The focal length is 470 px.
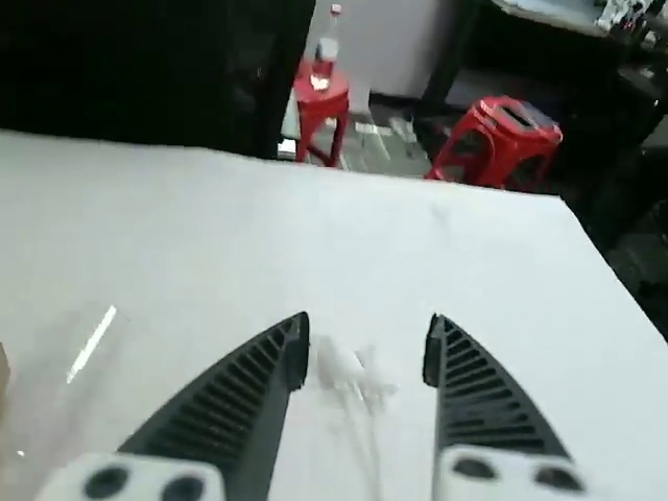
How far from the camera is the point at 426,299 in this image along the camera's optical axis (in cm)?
42.2

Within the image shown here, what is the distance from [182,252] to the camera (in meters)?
0.392

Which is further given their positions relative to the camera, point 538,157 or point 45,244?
point 538,157

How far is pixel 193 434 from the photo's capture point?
0.280ft

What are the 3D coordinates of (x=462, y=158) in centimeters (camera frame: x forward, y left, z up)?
(155.1, -39.5, 30.6)

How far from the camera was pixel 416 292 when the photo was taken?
0.425 metres

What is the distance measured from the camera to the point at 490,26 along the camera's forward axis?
1.575 meters

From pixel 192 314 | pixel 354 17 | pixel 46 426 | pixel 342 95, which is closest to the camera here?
pixel 46 426

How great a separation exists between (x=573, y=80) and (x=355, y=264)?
1.641 meters

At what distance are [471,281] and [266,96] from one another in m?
0.314

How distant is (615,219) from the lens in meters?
1.409

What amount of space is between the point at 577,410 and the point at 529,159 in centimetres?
124.1

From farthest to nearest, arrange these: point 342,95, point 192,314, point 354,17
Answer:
point 354,17, point 342,95, point 192,314

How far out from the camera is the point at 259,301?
37.4 centimetres

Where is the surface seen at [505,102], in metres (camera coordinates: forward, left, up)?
(1.478, -0.509, 0.464)

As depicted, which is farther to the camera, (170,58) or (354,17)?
(354,17)

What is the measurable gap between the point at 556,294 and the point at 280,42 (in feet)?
1.278

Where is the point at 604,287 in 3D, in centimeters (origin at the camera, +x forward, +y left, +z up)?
(50.5, -28.0, -3.9)

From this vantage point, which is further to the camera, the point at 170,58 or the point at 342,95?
the point at 342,95

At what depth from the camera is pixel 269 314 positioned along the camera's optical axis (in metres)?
0.367

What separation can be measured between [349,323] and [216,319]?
104 millimetres

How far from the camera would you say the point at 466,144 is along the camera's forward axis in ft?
5.067

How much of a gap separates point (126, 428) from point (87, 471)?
0.241 m
